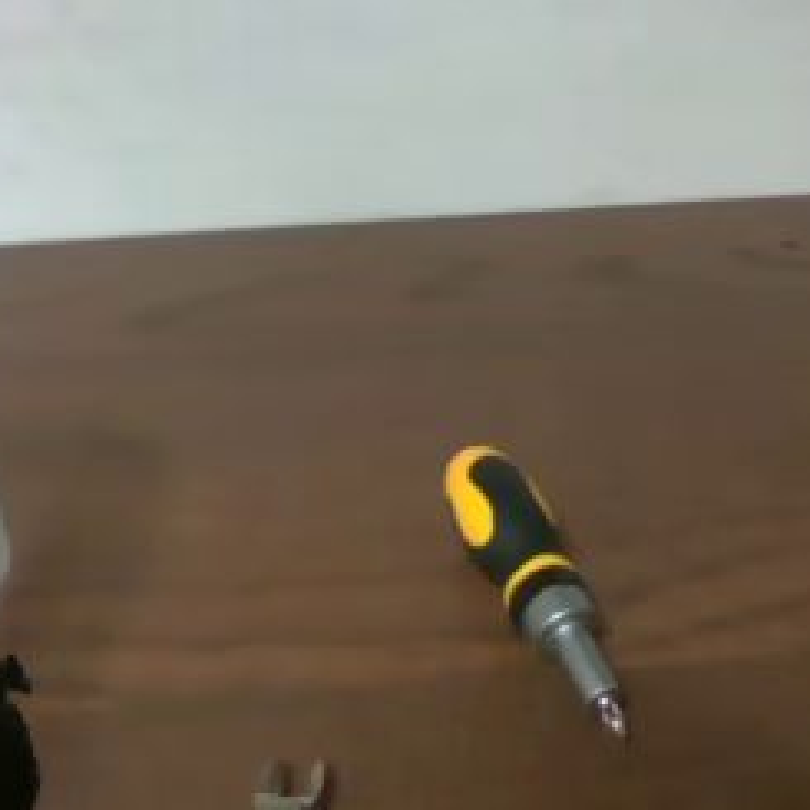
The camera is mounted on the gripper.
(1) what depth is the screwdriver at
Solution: ~13.8 in
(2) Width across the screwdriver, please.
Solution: ~1.0 in
